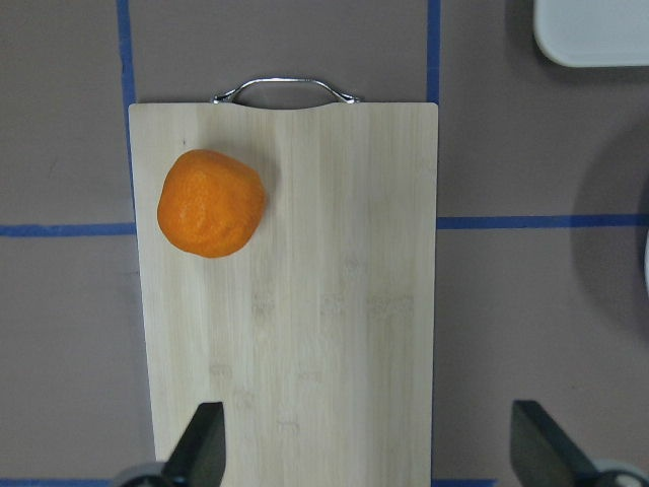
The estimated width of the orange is 6.8 centimetres.
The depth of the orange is 30.6 centimetres.
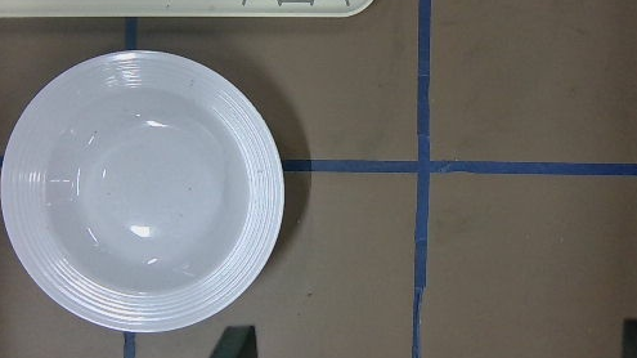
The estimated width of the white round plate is 22.2 centimetres.
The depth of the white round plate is 49.9 centimetres.
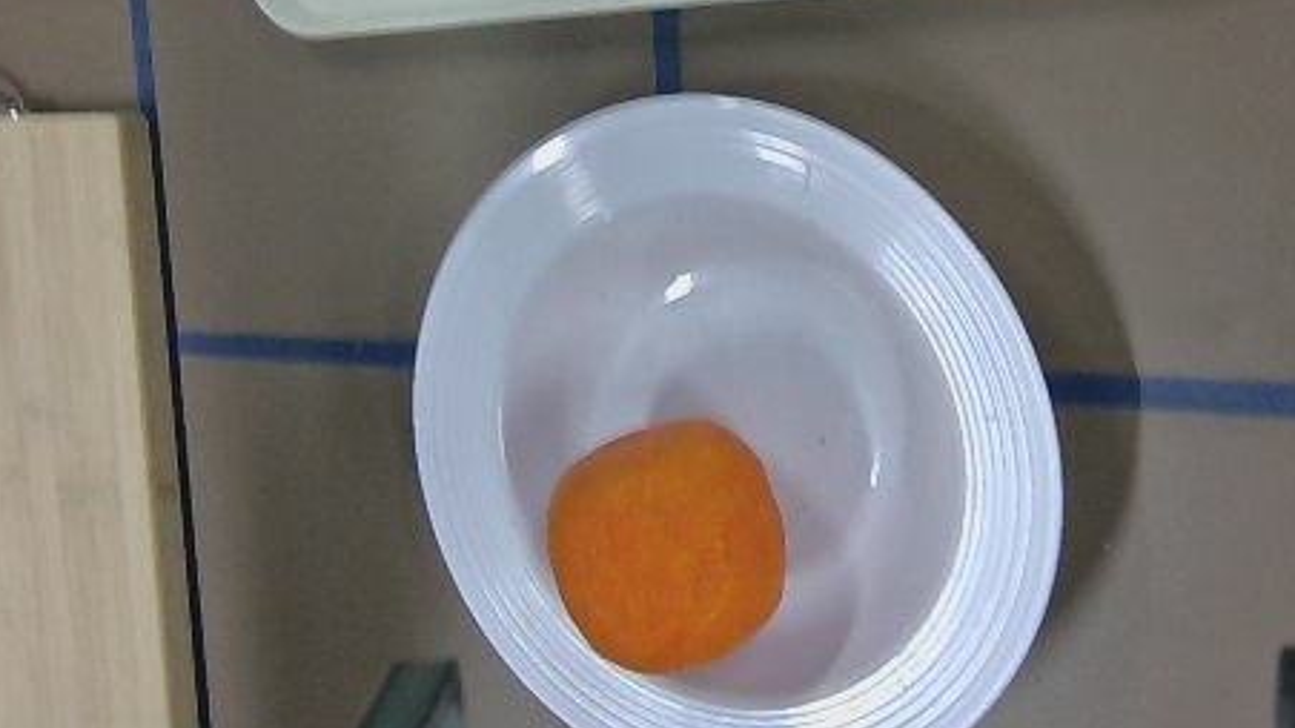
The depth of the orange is 39.0 centimetres.
